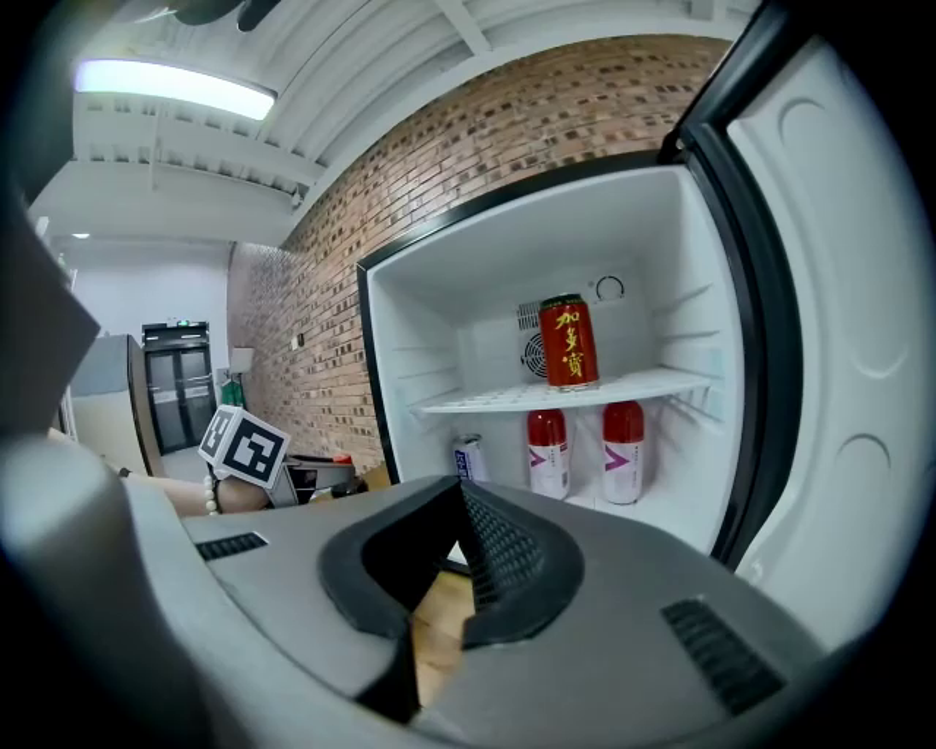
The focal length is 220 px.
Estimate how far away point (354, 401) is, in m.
1.161
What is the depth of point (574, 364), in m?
0.241
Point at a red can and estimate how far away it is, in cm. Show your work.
Pixel: (568, 340)
Edges: (543, 344), (593, 338)
Apparent size = √((593 - 543)² + (344 - 338)²) = 50 px
True size ≈ 6.0 cm
Distance = focal length × true size / apparent size = 220 × 6.0 / 50 = 26.4 cm
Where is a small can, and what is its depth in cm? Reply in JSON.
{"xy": [468, 458], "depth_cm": 33.1}
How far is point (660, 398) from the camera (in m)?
0.276
